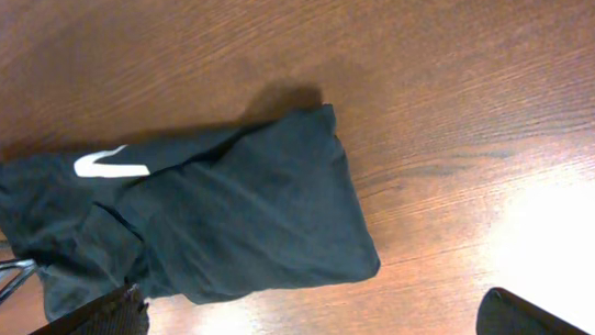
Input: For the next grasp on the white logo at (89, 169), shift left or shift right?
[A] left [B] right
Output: A
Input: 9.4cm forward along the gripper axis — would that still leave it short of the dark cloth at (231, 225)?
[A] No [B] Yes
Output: B
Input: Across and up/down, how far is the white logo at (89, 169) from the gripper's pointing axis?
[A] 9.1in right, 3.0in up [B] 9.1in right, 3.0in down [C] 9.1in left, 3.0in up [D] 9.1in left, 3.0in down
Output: D
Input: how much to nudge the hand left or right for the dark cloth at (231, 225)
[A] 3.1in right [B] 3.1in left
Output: B
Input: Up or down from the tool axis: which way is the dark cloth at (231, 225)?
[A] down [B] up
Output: A
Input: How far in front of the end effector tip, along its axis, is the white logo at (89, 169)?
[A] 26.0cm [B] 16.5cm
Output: A
